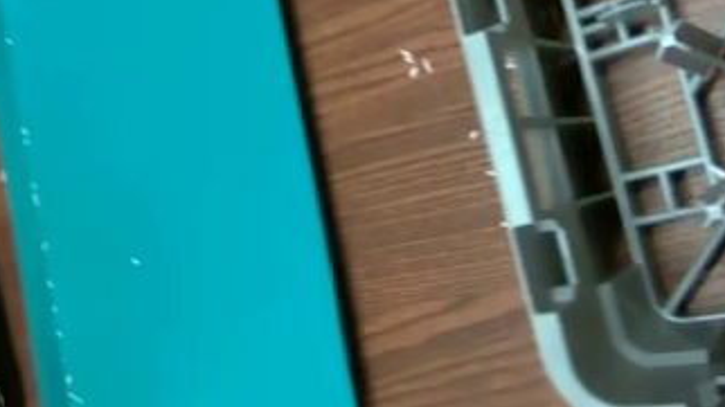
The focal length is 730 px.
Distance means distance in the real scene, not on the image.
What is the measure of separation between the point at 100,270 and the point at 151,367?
0.08 meters

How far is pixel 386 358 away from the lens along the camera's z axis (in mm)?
394

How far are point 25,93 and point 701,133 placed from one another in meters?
0.49

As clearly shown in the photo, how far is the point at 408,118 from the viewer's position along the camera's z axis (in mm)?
371

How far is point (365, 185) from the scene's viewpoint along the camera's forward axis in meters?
0.39

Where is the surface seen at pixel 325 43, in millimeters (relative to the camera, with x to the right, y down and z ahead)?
(-21, -88, 398)

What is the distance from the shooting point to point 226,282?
0.46 meters

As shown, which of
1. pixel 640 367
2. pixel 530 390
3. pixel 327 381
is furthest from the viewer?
pixel 327 381

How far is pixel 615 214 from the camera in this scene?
309 millimetres

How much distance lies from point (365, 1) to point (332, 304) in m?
0.16

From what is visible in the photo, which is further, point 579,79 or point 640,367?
point 579,79

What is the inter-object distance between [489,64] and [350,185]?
0.551 ft

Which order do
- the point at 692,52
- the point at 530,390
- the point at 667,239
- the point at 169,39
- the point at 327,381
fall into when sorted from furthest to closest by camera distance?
1. the point at 169,39
2. the point at 327,381
3. the point at 530,390
4. the point at 667,239
5. the point at 692,52

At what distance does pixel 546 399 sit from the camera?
343 mm

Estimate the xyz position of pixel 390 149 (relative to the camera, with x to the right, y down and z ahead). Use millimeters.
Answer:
(15, -28, 380)

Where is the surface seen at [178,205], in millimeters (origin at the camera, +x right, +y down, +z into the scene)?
(-119, 1, 475)

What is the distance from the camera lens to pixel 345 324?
407 mm

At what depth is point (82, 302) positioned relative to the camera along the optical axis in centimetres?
54.6

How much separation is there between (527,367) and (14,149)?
1.430 feet

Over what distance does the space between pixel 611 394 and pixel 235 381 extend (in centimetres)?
26.4

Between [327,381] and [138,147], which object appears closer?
[327,381]

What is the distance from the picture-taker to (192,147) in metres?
0.46

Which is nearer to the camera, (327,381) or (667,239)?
(667,239)
